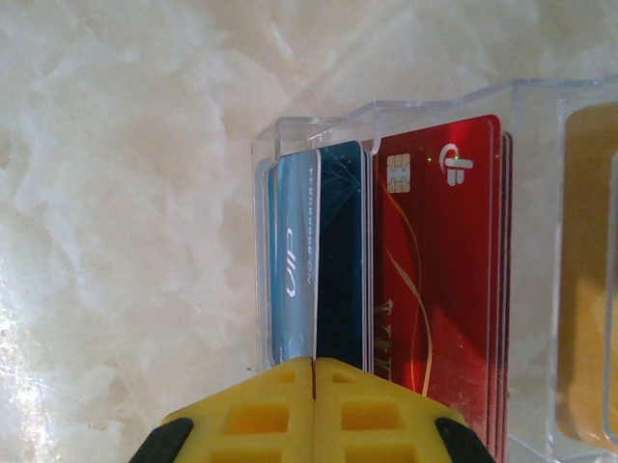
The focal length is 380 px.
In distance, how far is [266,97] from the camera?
14.8 cm

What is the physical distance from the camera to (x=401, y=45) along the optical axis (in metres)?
0.16

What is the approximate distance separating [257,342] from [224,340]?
0.01 m

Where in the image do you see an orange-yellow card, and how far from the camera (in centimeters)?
(584, 280), 9.4 centimeters

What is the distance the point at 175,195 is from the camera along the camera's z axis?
14.3cm

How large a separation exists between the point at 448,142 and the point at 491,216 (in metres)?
0.02

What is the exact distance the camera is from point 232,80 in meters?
0.14

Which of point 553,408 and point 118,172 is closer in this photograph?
point 553,408

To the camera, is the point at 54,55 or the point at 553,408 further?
the point at 54,55

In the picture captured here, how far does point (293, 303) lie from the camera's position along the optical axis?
0.10 m

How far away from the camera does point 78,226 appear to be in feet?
0.45

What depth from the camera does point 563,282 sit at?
97 millimetres

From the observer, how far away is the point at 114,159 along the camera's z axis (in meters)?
0.14

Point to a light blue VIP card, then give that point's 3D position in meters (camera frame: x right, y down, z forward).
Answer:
(294, 261), at (-0.004, 0.007, 0.098)

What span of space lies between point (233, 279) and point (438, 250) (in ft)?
0.27

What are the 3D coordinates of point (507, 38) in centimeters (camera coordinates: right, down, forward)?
(8.8, -8.8, 16.7)

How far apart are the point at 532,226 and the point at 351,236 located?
116 mm

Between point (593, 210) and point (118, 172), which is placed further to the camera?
point (118, 172)

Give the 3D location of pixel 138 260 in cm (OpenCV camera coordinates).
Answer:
(-6.4, 1.0, 14.2)
